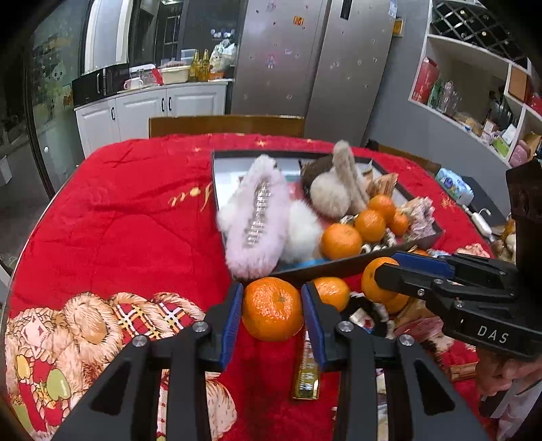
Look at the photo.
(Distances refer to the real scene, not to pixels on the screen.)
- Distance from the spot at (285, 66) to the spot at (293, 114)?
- 30.4 cm
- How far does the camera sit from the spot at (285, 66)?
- 85.1 cm
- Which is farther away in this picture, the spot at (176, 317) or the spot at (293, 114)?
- The spot at (293, 114)
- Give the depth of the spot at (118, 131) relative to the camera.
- 116.0 cm
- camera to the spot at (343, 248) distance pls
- 19.0 cm
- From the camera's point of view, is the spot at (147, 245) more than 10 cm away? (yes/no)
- Yes
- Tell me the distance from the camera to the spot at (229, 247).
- 14.1 cm
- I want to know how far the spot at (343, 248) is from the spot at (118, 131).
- 180.5 cm
